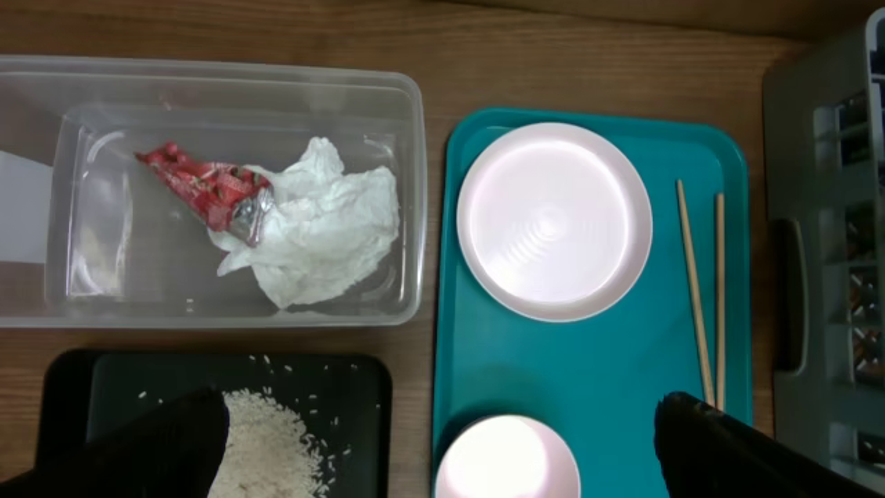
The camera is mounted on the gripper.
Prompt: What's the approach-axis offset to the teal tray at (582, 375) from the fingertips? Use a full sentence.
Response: Depth-wise, along the approach, the teal tray at (582, 375) lies in front of the fingers by 26 centimetres.

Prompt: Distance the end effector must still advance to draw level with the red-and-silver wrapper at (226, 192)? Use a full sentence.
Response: The forward distance from the fingertips along the gripper's axis to the red-and-silver wrapper at (226, 192) is 27 centimetres.

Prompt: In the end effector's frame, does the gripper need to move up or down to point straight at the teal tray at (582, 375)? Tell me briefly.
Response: Shift down.

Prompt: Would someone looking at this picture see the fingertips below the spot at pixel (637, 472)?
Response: No.

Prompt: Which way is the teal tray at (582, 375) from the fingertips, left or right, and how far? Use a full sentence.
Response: The left/right gap between the gripper fingers and the teal tray at (582, 375) measures 13 centimetres right.

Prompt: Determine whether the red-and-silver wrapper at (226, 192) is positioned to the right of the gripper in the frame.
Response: no

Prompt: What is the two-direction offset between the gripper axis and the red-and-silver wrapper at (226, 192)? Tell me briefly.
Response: Go 17 centimetres left and 4 centimetres down.

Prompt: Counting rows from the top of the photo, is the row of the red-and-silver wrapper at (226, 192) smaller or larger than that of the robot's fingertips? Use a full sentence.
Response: The row number is smaller for the red-and-silver wrapper at (226, 192).

